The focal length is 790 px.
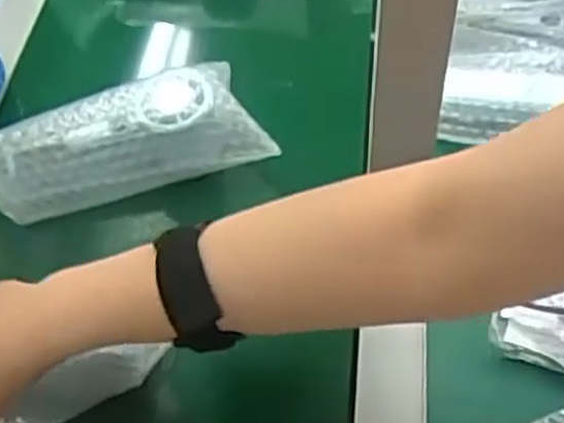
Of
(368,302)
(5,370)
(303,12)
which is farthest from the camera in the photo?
(303,12)

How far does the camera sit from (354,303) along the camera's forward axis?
1.192 ft

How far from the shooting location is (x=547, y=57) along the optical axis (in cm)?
56.3

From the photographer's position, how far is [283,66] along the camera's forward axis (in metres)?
0.79

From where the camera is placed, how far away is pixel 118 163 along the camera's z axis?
0.54 meters

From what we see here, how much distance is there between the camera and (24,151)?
512 millimetres

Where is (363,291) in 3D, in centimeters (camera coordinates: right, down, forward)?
(3.6, 3.5, 35.7)

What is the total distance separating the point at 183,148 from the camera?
1.792 ft

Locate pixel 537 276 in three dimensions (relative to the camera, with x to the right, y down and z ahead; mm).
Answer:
(98, 25, 307)

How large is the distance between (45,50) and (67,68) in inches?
1.69

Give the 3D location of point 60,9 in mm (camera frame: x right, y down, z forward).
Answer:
(-291, -264, 1020)

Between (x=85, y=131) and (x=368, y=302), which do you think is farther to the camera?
(x=85, y=131)

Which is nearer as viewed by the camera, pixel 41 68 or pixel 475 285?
pixel 475 285

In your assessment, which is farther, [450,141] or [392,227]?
[450,141]

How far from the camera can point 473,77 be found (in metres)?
0.59

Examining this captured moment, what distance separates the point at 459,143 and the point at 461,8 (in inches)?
4.03

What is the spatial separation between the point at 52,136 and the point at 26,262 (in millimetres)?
157

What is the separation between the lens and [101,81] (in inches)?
44.86

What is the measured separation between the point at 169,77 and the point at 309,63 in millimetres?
253

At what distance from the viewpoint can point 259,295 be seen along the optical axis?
36.5 cm

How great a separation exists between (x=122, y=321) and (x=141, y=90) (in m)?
0.20

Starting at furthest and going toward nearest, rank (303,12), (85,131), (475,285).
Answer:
(303,12), (85,131), (475,285)

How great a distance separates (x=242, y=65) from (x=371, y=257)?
1.607ft
